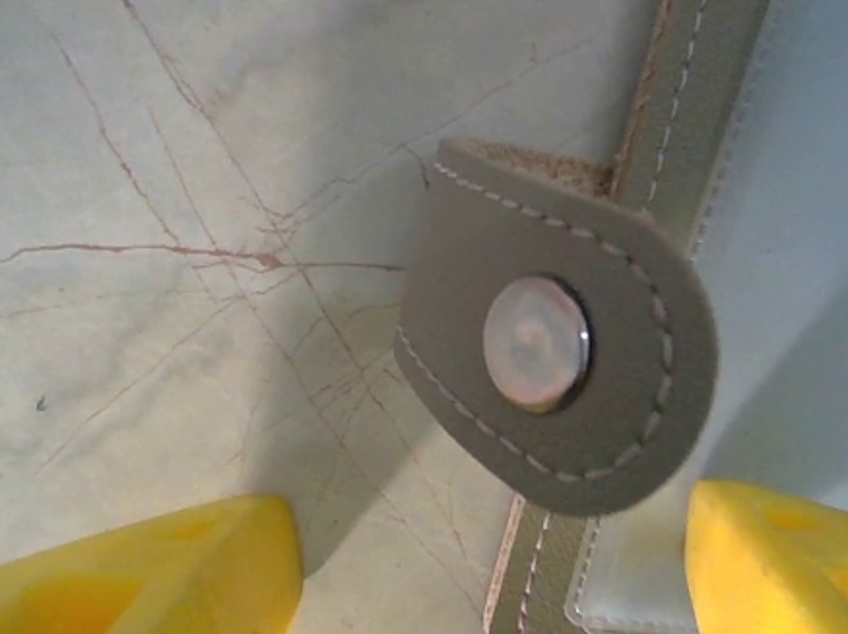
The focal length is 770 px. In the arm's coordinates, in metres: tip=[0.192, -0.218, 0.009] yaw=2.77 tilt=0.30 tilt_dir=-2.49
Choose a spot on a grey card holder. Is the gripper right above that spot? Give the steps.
Grey card holder: pixel (730, 185)
Where the gripper would land: (482, 522)
Offset right in the picture ≈ 0.025 m
Offset up in the picture ≈ 0.042 m
Picture right, in the arm's axes = (cos(yaw), sin(yaw)) = (cos(2.77), sin(2.77)) = (-0.932, 0.363)
Picture up, in the arm's axes = (-sin(yaw), cos(yaw)) = (-0.363, -0.932)
Move = offset right × picture right + offset up × picture up = 0.025 × (-0.932, 0.363) + 0.042 × (-0.363, -0.932) = (-0.039, -0.030) m
Target = tip + move = (0.192, -0.218) + (-0.039, -0.030) = (0.153, -0.248) m
Distance to move = √((-0.039)² + (-0.030)²) = 0.049 m
Lined up (within 0.02 m)? 0.049 ≥ 0.02, so no
